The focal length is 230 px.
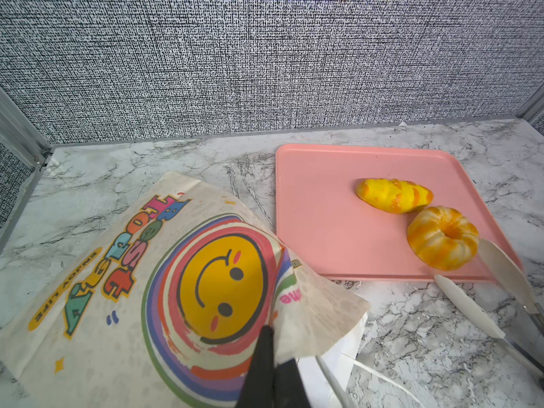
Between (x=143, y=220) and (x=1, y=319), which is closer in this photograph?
(x=143, y=220)

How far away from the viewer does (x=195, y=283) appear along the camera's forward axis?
0.136 meters

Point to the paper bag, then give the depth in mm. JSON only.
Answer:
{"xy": [112, 283], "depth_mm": 166}

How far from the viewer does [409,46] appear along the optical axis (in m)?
0.463

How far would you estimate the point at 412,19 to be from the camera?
429mm

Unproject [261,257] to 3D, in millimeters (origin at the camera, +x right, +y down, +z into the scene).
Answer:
(-6, 30, 134)

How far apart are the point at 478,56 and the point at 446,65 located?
0.069m

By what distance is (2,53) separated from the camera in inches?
13.94

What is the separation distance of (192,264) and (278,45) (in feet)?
1.376

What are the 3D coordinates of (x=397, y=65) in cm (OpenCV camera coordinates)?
(26.4, -27.2, 48.6)

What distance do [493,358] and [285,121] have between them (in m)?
0.505

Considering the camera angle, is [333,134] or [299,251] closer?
[299,251]

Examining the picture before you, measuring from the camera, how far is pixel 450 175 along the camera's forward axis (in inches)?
18.81

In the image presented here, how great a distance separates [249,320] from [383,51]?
537mm

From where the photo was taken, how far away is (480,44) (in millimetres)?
483

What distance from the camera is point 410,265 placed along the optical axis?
1.163 feet

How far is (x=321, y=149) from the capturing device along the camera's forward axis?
0.485m

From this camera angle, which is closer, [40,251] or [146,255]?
[146,255]
